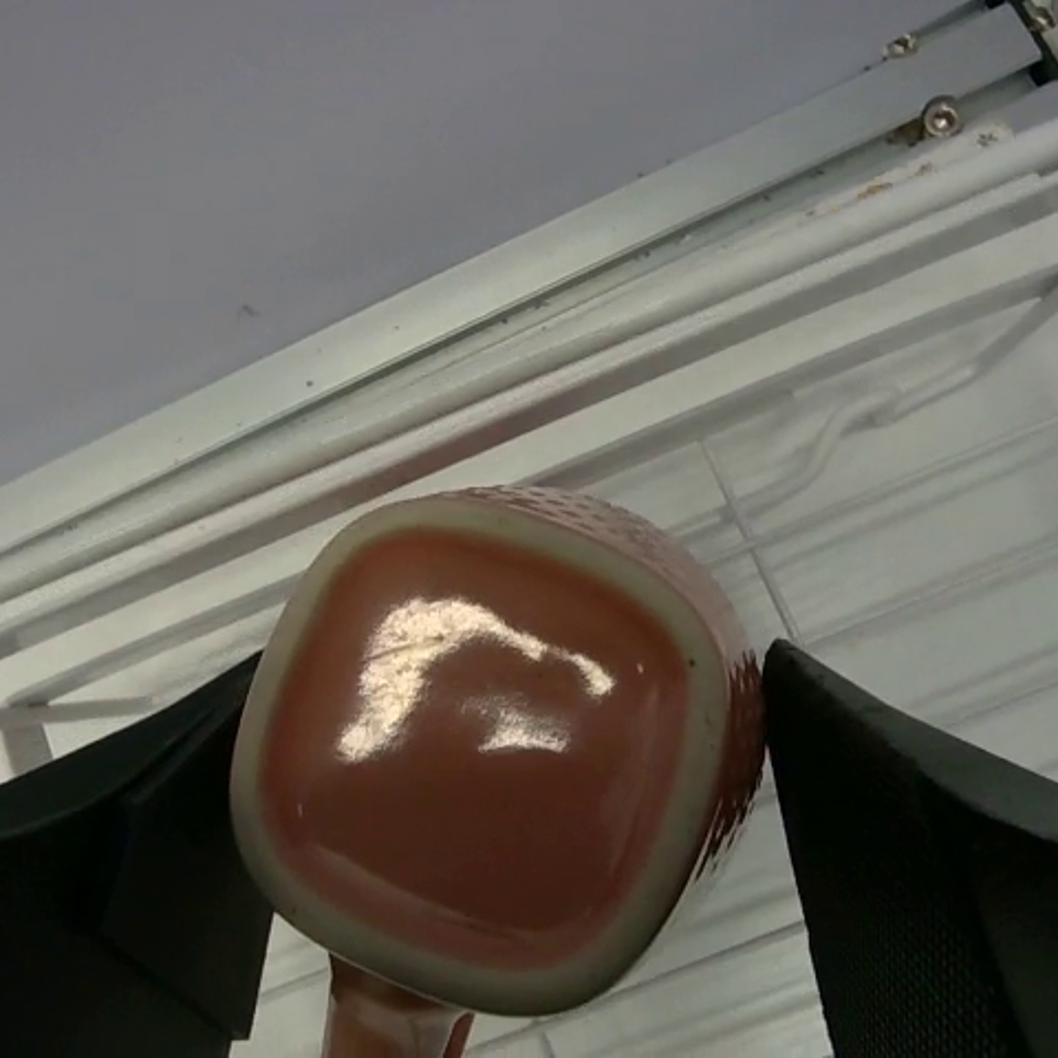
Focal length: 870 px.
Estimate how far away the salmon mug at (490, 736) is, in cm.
9.2
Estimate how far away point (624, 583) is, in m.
0.10
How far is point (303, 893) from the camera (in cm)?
8.9
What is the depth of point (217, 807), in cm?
10.3
